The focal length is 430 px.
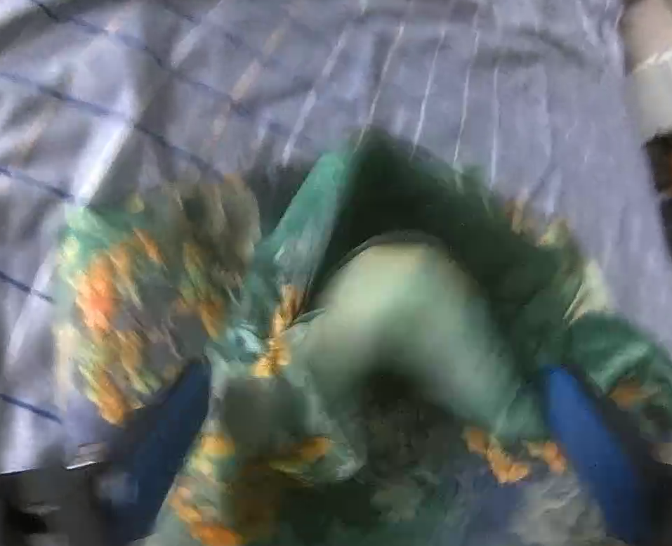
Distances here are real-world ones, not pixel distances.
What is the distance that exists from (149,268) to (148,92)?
0.112m

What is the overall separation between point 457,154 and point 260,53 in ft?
0.631

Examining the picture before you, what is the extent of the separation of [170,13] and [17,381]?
0.726ft

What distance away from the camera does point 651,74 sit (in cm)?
120.6

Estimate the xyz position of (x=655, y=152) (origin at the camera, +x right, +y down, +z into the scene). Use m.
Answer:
(1.710, -0.630, 1.818)

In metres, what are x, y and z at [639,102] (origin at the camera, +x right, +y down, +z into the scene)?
(1.215, -0.681, 1.346)

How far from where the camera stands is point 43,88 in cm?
17.2

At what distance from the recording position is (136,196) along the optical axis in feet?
0.637

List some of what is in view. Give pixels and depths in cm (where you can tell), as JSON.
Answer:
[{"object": "green patterned garment", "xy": [381, 412]}, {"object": "striped bed sheet", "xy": [100, 25], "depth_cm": 19.2}]

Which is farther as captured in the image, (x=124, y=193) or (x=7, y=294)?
(x=124, y=193)

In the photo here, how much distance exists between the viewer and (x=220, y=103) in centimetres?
23.7

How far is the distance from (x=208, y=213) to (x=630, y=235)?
1.925 feet

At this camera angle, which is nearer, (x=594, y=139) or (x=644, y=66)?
(x=594, y=139)

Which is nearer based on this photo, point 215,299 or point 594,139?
point 215,299

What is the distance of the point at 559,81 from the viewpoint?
1.849 ft

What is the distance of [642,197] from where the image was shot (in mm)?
615

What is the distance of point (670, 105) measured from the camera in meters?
1.288

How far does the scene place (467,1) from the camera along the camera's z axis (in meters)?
0.460
